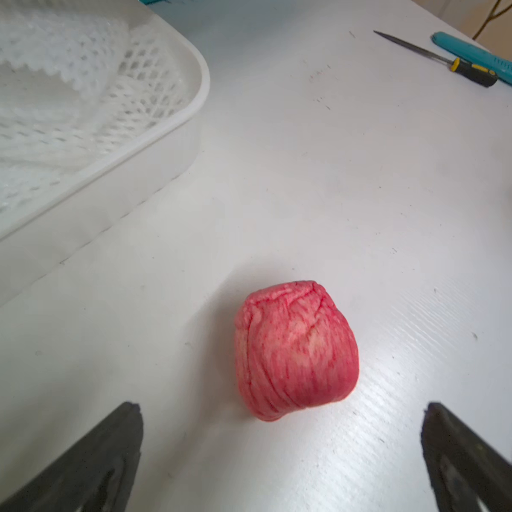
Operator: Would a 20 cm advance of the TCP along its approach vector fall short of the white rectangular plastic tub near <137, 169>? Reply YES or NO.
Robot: NO
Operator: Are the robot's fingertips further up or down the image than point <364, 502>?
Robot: up
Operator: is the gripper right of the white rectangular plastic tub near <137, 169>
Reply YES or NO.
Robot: YES
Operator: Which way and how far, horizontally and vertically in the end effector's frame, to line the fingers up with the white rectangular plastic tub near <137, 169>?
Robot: left: 9.1 cm, then up: 5.1 cm
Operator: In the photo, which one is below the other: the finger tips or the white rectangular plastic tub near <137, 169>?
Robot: the finger tips
